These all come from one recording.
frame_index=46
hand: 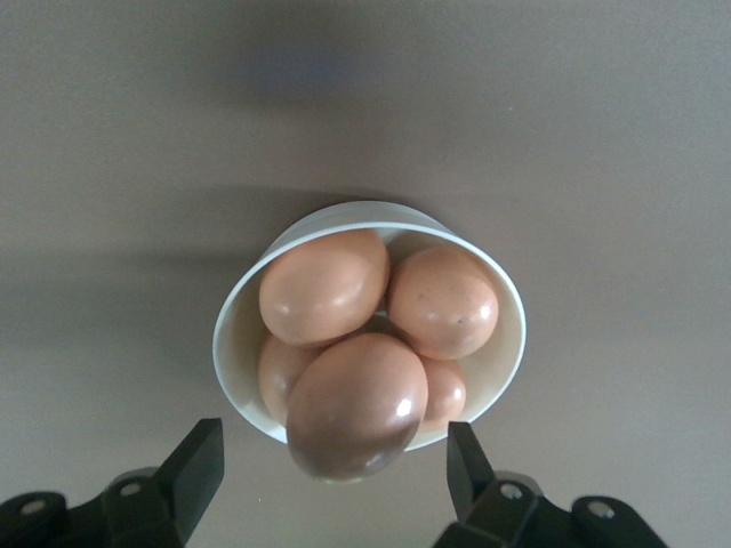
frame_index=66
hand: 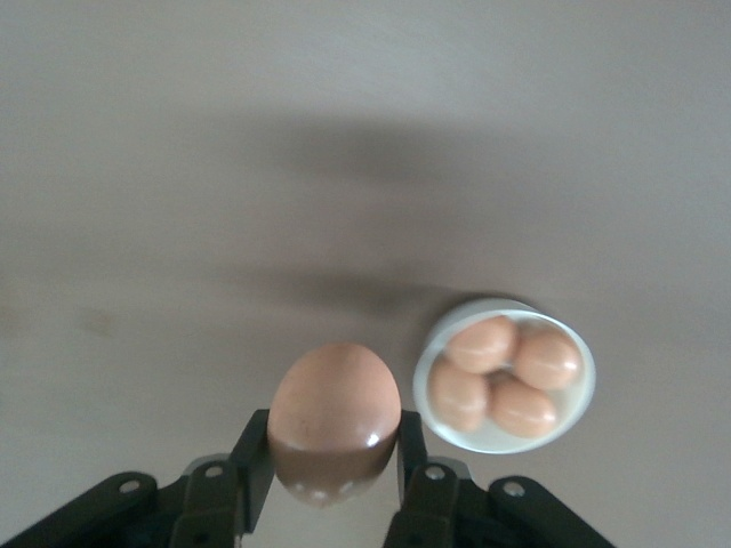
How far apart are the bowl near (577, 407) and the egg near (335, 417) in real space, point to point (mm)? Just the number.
239
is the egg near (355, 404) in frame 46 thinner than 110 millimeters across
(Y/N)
Y
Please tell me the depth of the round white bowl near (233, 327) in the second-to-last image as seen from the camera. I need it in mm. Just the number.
164
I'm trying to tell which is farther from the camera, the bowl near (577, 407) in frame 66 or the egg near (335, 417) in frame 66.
bowl
